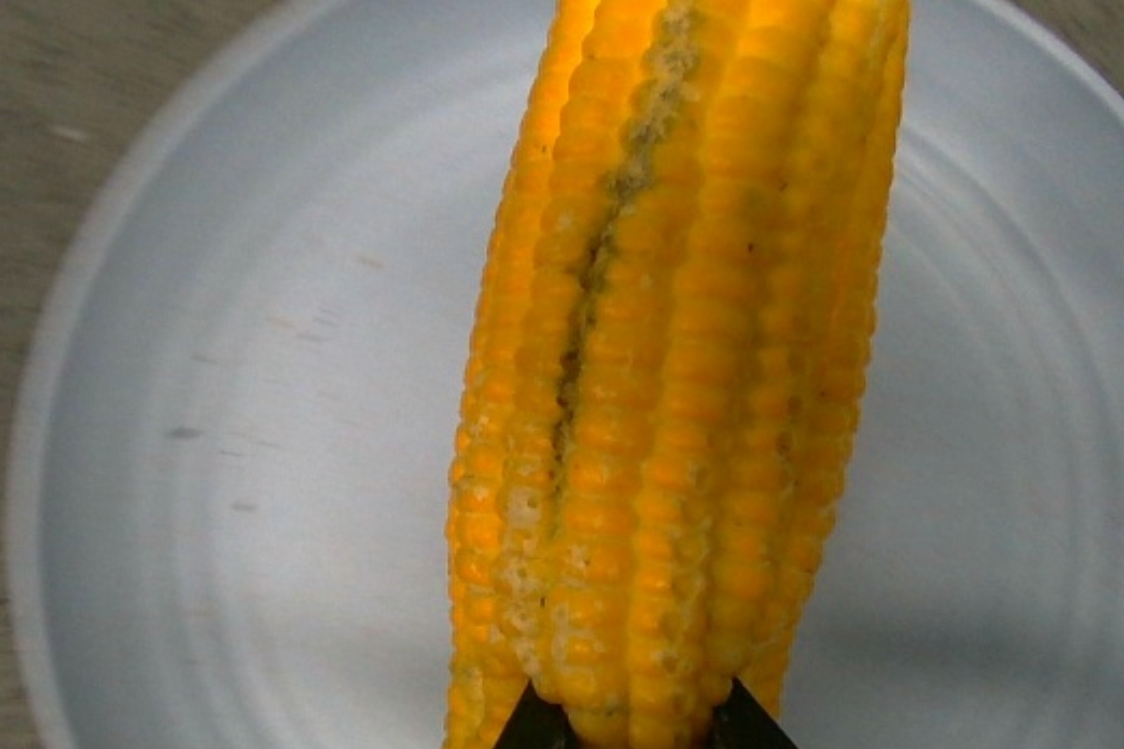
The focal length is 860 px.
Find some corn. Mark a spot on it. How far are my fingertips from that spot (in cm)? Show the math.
Where the fingertips would meet: pixel (602, 682), depth ≈ 10.0 cm
Corn: pixel (675, 306), depth ≈ 8.5 cm
Forward = object depth − fingertip depth = 8.5 − 10.0 = -1.5 cm
Right of the fingertips ≈ 0.6 cm
Down from the fingertips ≈ -4.1 cm
Total distance = √(forward² + right² + down²) = √((-1.5)² + 0.6² + (-4.1)²) = 4.4 cm
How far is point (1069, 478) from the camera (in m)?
0.17
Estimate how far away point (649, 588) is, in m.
0.08
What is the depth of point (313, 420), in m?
0.18
